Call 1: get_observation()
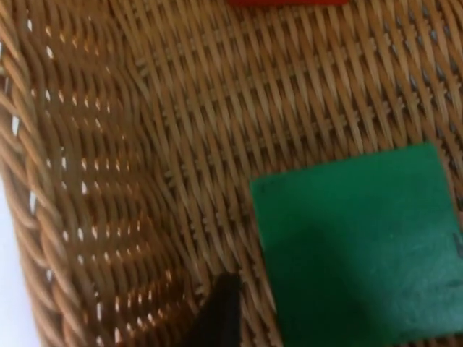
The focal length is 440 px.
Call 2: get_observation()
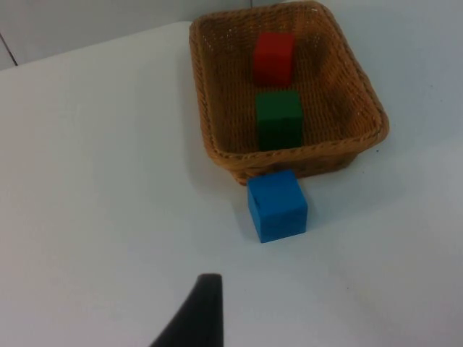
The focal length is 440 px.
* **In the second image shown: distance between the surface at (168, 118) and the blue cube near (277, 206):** 0.23 m
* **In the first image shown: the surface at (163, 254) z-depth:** 0.17 m
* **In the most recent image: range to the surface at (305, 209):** 0.43 m
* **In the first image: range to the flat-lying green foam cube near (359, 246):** 0.11 m
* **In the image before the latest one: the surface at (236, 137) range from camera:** 0.17 m
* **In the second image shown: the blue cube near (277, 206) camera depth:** 0.43 m
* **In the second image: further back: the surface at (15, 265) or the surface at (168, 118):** The surface at (168, 118)
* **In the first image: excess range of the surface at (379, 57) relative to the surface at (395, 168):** 0.06 m
